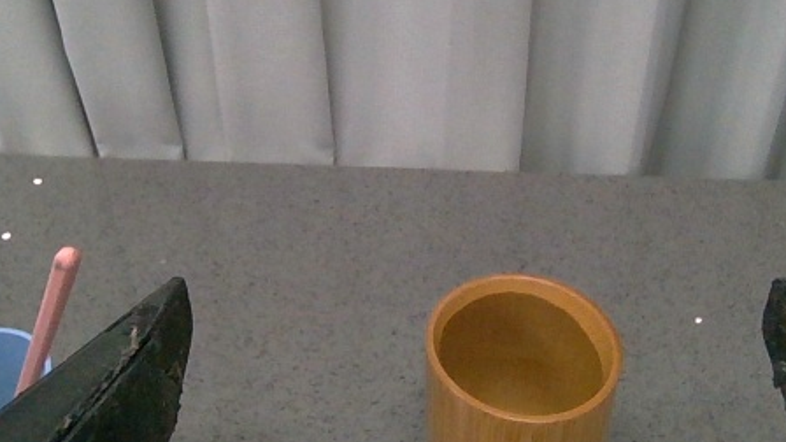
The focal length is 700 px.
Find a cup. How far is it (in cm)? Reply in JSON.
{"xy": [523, 351], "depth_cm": 34.7}
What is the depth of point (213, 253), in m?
0.54
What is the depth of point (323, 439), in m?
0.40
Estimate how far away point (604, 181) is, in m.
0.62
